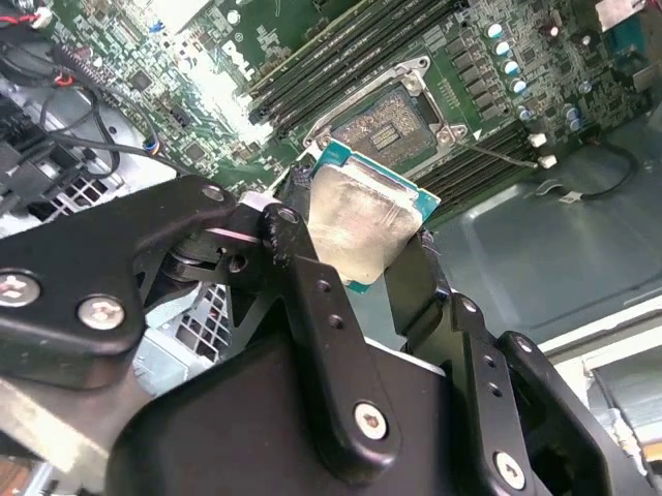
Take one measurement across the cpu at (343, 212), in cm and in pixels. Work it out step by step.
Actual size ≈ 4.0 cm
Edges: (309, 193), (403, 247)
Apparent size = √((403 − 309)² + (247 − 193)²) = 108 px
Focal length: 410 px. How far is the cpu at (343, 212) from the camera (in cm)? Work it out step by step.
Depth = focal length × actual size / apparent size = 410 × 4.0 / 108 = 15.2 cm
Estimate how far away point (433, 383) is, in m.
0.09
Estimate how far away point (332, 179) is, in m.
0.14
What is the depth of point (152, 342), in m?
0.31
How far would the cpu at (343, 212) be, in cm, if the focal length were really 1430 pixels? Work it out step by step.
Depth = focal length × actual size / apparent size = 1430 × 4.0 / 108 = 53.0 cm
